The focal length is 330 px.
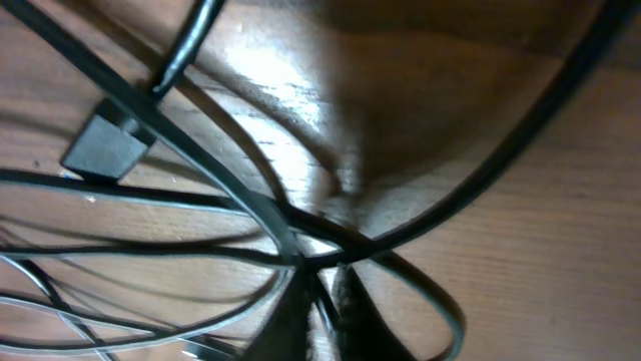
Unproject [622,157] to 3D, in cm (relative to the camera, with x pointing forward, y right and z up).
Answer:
(7.2, 6.8, 0.5)

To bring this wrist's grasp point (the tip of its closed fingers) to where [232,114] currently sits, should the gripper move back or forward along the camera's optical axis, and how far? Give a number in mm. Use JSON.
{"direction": "back", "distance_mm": 17}

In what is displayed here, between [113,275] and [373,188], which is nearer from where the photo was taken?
[373,188]

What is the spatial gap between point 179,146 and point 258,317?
0.354 ft

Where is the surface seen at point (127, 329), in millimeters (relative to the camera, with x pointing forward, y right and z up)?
(198, -117, -92)

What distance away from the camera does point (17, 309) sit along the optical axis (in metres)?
0.20

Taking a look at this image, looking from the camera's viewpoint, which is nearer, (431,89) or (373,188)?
(431,89)

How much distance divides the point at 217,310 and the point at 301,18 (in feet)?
0.47

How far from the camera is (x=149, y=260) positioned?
0.13 metres

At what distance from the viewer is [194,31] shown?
0.06 meters

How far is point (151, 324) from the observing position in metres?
0.19

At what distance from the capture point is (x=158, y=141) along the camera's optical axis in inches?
3.40

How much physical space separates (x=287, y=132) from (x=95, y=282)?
142 mm

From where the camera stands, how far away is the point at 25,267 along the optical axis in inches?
6.03

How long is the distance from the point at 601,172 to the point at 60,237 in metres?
0.18

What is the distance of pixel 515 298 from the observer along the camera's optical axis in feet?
0.39

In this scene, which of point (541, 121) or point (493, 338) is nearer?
point (541, 121)

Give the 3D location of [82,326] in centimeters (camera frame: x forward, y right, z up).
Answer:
(20.4, -14.9, -9.3)

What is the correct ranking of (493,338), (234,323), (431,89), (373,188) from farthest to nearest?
(234,323) > (493,338) > (373,188) > (431,89)

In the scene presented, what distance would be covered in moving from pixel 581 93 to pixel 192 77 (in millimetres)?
80

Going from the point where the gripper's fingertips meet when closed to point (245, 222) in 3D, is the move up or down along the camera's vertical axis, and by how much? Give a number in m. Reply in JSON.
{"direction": "up", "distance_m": 0.021}

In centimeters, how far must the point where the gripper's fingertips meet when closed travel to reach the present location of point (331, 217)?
2.4

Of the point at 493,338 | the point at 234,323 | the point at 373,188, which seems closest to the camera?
the point at 373,188

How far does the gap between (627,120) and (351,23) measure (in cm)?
6.0

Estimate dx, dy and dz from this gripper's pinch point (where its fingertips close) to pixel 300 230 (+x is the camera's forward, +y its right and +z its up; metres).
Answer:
(0.006, -0.005, 0.019)

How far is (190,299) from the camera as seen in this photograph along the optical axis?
0.15m

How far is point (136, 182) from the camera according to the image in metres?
0.10
